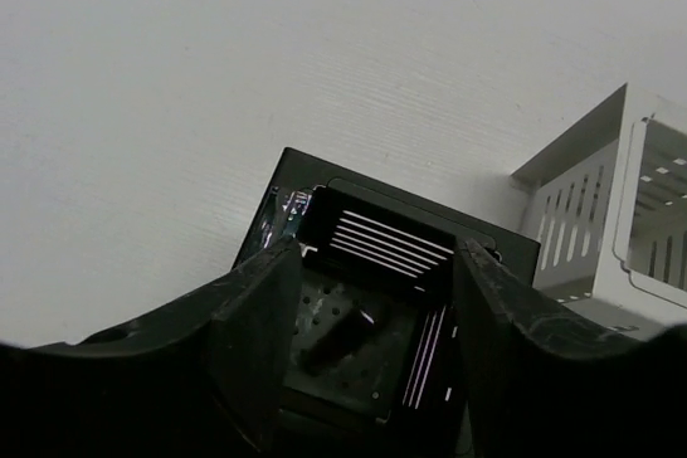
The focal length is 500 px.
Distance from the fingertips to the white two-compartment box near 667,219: 22 cm.
